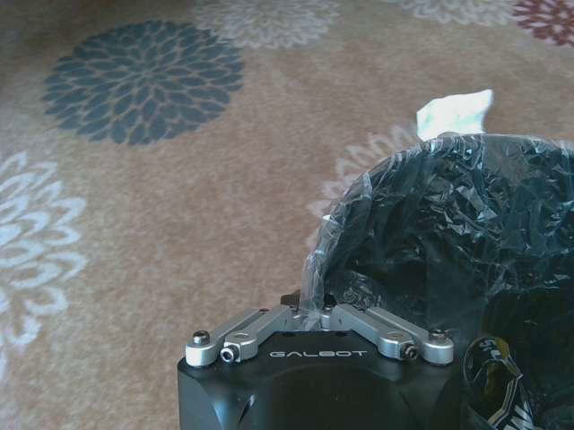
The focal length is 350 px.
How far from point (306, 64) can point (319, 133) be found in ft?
0.631

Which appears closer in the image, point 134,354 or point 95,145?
point 134,354

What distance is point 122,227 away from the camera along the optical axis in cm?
49.6

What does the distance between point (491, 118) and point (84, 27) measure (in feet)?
2.782

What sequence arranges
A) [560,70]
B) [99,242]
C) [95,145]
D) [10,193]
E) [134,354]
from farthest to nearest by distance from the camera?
[560,70], [95,145], [10,193], [99,242], [134,354]

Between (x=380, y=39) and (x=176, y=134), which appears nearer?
(x=176, y=134)

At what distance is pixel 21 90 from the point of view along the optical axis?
0.643m

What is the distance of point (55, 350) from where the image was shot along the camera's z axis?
0.408m

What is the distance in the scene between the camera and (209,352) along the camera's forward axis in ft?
0.448

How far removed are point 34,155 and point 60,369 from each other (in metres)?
0.353

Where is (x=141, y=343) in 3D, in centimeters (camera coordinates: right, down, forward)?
(-17.4, 14.5, 41.4)

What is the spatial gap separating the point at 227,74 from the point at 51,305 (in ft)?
1.613

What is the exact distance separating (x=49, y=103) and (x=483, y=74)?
82.4 centimetres

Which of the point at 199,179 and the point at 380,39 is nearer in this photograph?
the point at 199,179

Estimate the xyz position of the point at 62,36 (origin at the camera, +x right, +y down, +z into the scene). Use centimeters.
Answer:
(-47.5, -38.7, 73.4)

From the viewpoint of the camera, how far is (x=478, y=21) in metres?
0.804

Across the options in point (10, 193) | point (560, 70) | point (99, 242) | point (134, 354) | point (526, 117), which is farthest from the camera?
point (560, 70)

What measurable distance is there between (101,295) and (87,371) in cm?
9.0

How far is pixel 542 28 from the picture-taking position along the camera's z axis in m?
0.793

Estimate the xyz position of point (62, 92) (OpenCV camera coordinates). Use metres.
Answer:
(-0.416, -0.235, 0.642)

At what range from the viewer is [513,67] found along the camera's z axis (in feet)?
2.342

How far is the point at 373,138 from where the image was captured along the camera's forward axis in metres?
0.599

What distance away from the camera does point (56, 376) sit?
0.393 metres
